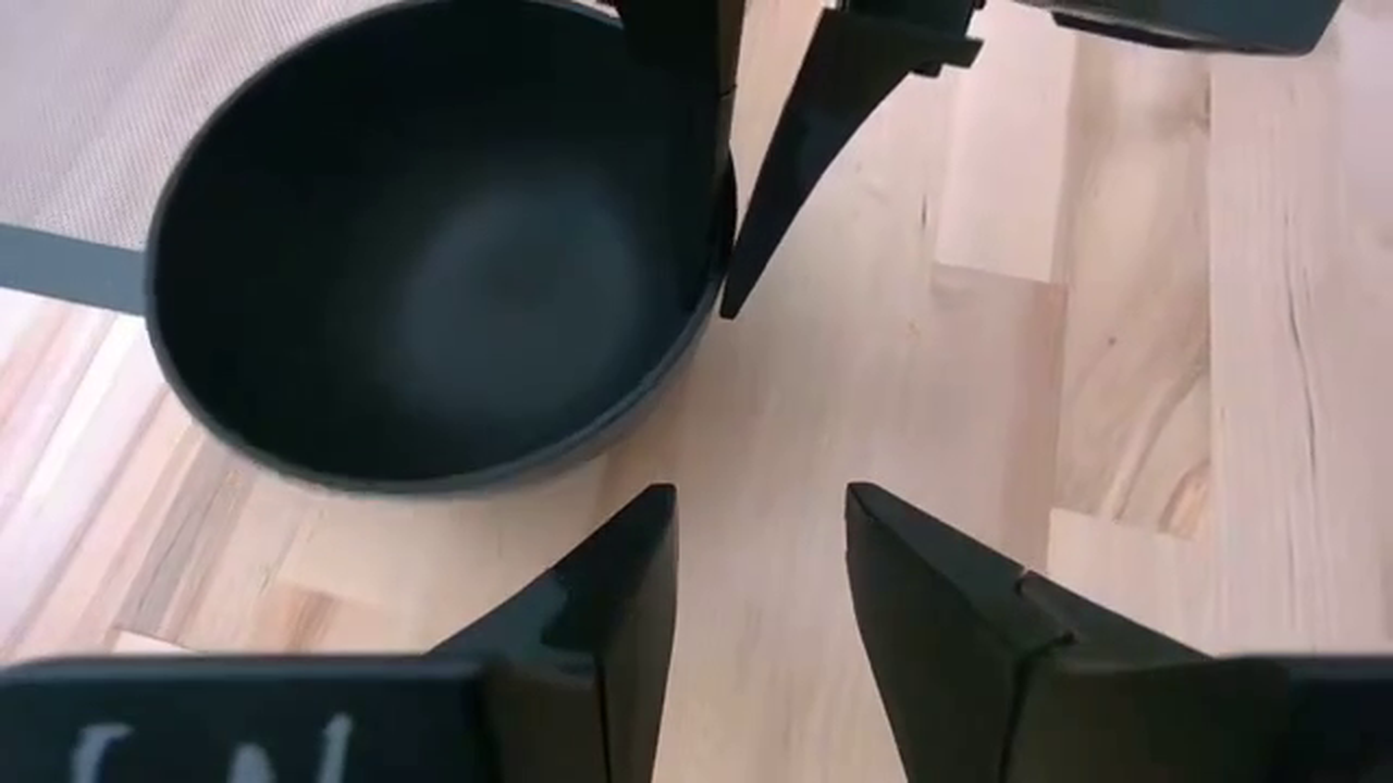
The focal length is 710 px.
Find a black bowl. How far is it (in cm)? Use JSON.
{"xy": [436, 240], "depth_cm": 22.5}
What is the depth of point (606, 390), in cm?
20.4
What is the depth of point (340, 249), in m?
0.214
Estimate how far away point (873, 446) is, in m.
0.225
